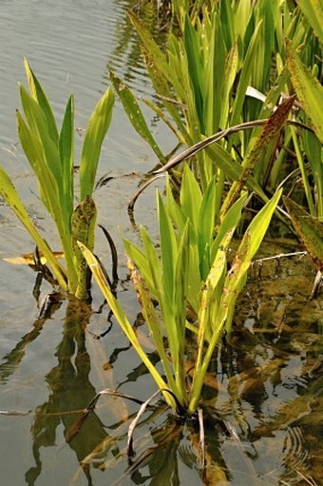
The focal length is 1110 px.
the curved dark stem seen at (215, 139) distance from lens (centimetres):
233
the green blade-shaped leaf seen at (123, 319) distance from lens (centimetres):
201
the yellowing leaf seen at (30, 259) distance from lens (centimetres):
251
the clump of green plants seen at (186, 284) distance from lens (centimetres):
195
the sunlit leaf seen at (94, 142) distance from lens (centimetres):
232
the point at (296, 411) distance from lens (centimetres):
207
